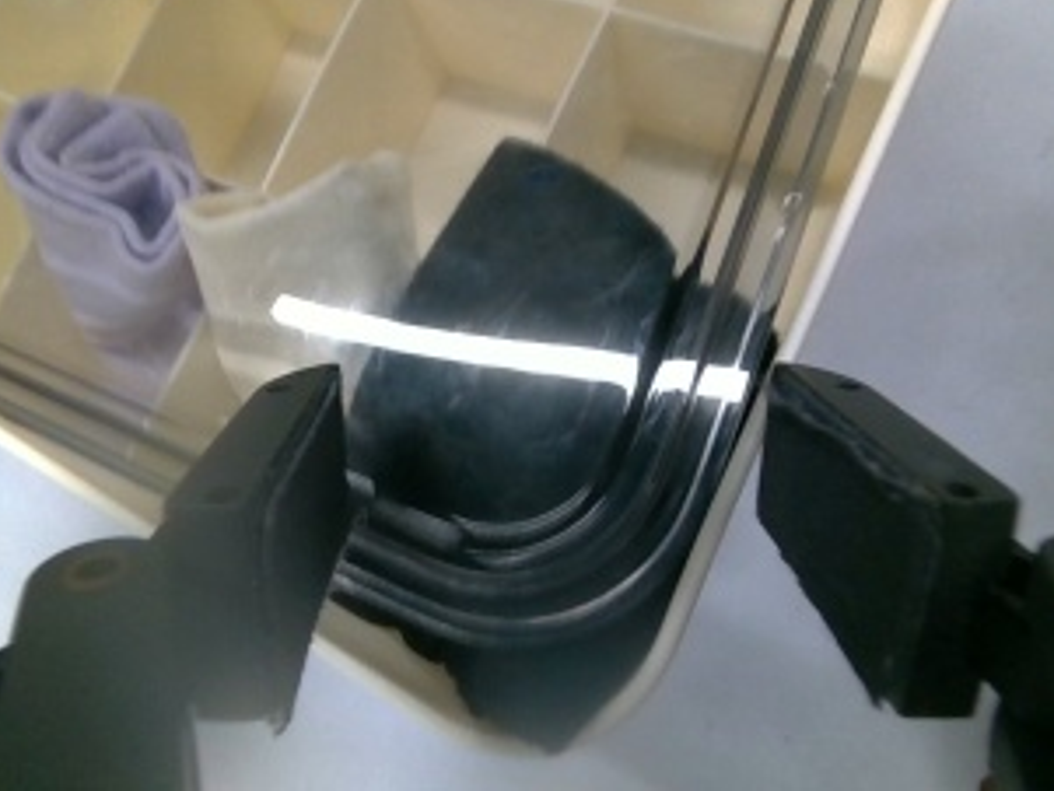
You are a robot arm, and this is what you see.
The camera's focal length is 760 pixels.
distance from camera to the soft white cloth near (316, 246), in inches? 5.3 in or so.
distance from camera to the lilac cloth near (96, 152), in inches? 6.2 in or so.
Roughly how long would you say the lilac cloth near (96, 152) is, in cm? Roughly 5.7 cm at its longest.
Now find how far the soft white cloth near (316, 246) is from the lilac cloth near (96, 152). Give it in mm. Roughly 60 mm.
